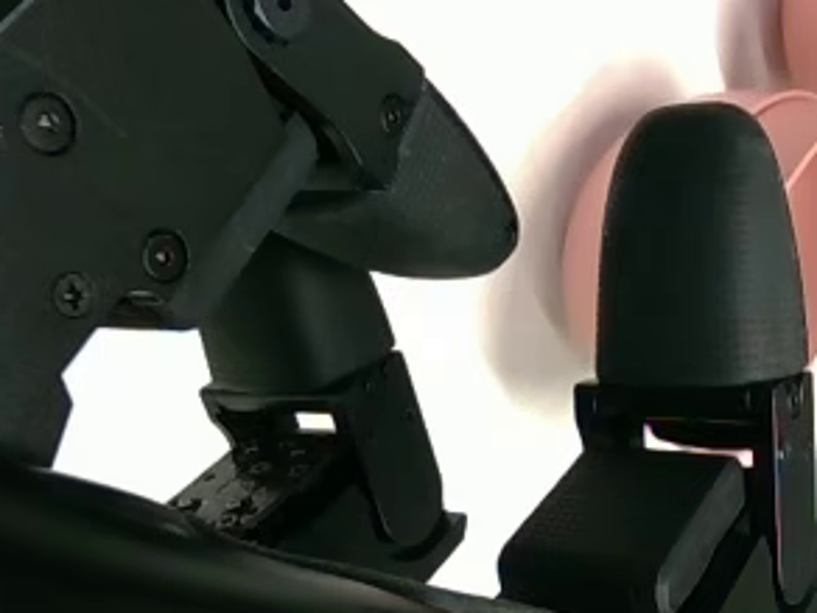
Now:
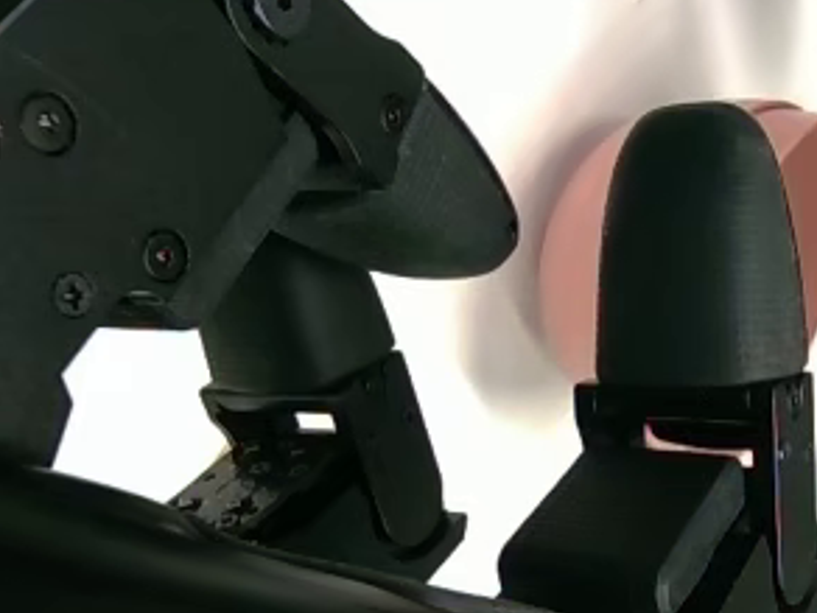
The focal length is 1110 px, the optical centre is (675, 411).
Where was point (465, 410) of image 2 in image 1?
[486, 402]
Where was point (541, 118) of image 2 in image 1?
[565, 110]
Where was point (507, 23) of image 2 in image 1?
[529, 15]
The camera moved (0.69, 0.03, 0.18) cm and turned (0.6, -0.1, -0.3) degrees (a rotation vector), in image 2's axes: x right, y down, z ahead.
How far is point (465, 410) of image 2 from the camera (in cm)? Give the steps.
Match in image 1: (486, 402)
Lens distortion: small
Without the rotation = (486, 402) rotated by (-0.6, 0.1, 0.3) degrees = (488, 413)
Disparity in x = 488 − 465 = 23 px
Pixels from centre = 488 − 675 = -187 px
Depth = (focal length × move right − pixels from centre × move ahead) / disparity = (1110 × 0.69 − (-187) × 0.18) / 23 = (765.9 − (-33.66)) / 23 = 799.56 / 23 = 34.8 cm
